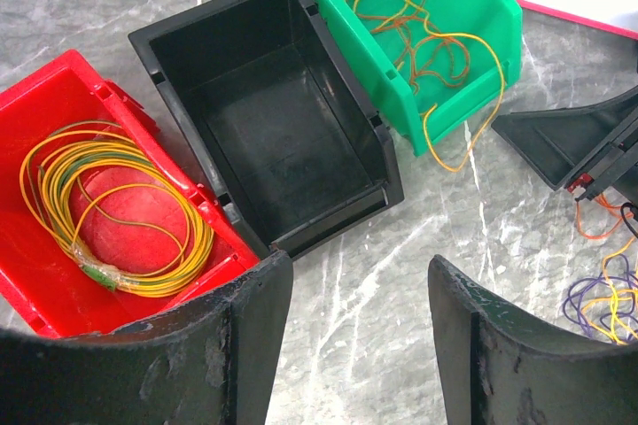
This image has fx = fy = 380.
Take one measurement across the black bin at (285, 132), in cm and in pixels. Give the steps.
Actual size ≈ 11.6 cm
Edge pixels: (196, 156), (350, 70)
Size in the image = √((350 - 196)² + (156 - 70)²) = 176 px
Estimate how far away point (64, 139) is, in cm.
27.7
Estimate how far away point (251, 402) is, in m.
0.101
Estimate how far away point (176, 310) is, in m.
0.090
